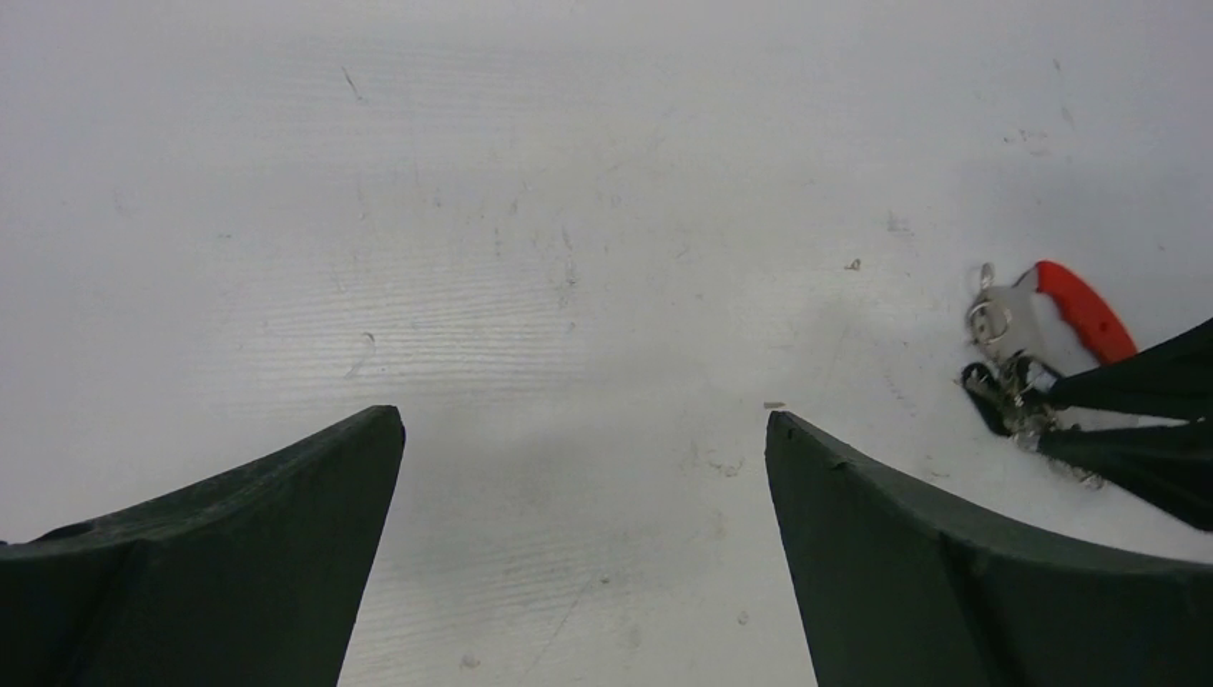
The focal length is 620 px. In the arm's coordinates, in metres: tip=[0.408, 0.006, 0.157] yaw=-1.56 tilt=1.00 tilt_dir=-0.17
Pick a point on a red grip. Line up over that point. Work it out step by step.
Red grip: at (1105, 337)
Going straight down, the gripper lands at: (512, 413)
Offset right in the picture ≈ 0.362 m
Offset up in the picture ≈ 0.047 m
Picture right, in the arm's axes = (cos(yaw), sin(yaw)) = (cos(-1.56), sin(-1.56)) = (0.011, -1.000)
Picture up, in the arm's axes = (-sin(yaw), cos(yaw)) = (1.000, 0.011)
Move = offset right × picture right + offset up × picture up = 0.362 × (0.011, -1.000) + 0.047 × (1.000, 0.011) = (0.051, -0.361) m
Goal = tip + move = (0.408, 0.006) + (0.051, -0.361) = (0.459, -0.355) m
Length of the move = √(0.051² + (-0.361)²) = 0.365 m
Lined up before the move (within 0.02 m)? 0.365 ≥ 0.02, so no
